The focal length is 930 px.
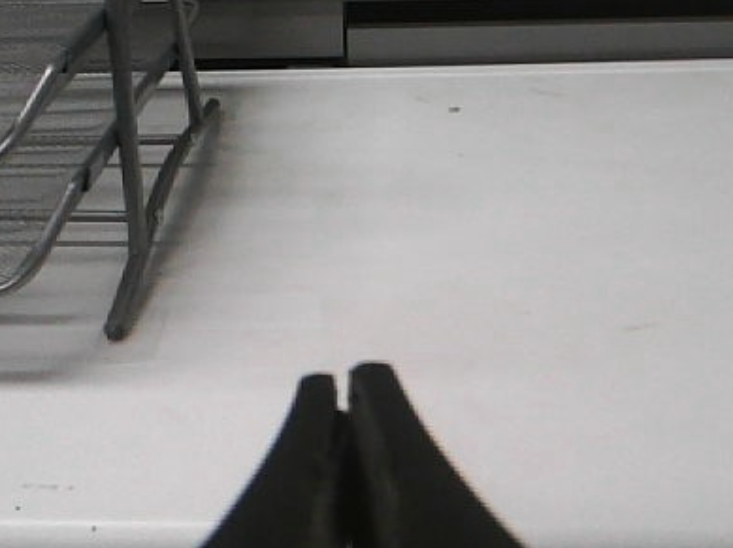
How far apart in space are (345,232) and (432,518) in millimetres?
440

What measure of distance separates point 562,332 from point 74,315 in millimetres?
234

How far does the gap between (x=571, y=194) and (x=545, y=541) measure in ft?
0.85

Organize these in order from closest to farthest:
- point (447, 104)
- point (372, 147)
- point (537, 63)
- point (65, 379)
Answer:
1. point (65, 379)
2. point (372, 147)
3. point (447, 104)
4. point (537, 63)

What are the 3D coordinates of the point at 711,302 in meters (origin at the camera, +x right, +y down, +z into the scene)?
(0.164, 0.013, 0.454)

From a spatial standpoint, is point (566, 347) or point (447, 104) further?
point (447, 104)

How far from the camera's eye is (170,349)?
0.43m

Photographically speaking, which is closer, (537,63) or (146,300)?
(146,300)

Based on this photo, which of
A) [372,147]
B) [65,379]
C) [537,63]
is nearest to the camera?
[65,379]

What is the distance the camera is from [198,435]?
385 millimetres

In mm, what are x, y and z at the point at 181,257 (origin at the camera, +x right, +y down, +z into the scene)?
(-100, -9, 500)

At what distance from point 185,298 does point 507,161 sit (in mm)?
234

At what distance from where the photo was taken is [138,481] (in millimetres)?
366

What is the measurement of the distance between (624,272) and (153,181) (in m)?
0.27

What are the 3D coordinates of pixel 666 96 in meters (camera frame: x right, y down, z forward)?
(0.214, -0.127, 0.665)

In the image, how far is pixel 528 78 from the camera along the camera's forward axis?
703 millimetres

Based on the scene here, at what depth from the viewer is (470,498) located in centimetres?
8.3

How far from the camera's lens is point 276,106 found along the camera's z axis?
2.203 feet

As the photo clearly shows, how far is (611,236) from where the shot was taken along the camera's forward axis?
0.51m

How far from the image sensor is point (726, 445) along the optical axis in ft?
1.23

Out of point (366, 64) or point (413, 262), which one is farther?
point (366, 64)

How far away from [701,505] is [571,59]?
1.505 ft

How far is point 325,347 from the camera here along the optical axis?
431mm
